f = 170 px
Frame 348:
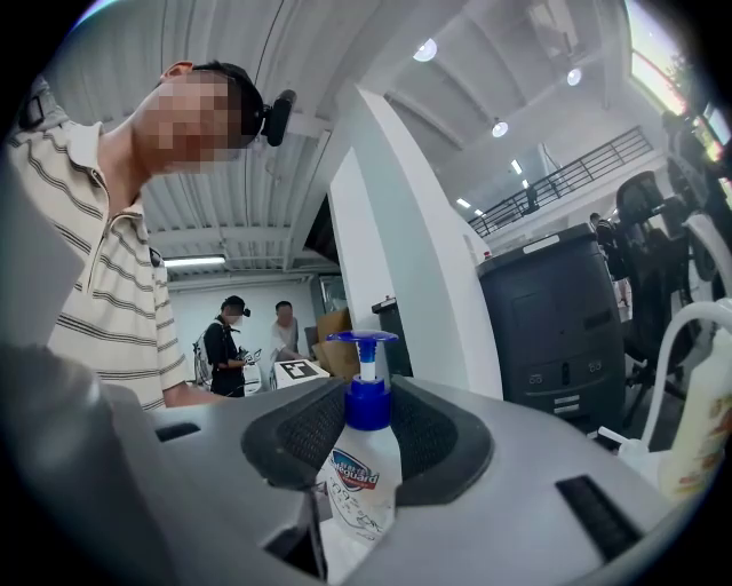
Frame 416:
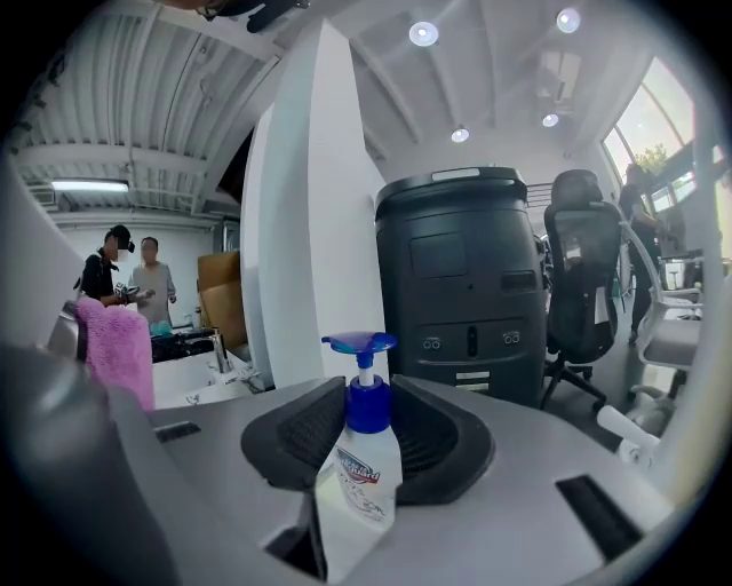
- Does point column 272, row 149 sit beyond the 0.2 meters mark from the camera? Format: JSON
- {"estimate": true}
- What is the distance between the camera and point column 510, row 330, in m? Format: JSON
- {"estimate_m": 0.40}
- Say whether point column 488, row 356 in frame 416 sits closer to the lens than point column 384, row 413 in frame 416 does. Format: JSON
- {"estimate": false}
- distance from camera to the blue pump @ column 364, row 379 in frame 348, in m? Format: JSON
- {"estimate_m": 0.10}
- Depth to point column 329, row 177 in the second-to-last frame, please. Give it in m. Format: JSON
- {"estimate_m": 1.53}
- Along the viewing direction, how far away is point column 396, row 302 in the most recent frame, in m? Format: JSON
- {"estimate_m": 0.52}
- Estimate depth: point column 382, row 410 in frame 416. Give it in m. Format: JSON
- {"estimate_m": 0.10}
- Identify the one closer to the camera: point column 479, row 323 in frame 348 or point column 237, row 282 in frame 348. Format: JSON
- {"estimate": "point column 479, row 323 in frame 348"}
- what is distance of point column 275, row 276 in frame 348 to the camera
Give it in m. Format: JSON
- {"estimate_m": 3.41}
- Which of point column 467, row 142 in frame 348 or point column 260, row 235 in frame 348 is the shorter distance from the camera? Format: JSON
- {"estimate": "point column 260, row 235 in frame 348"}
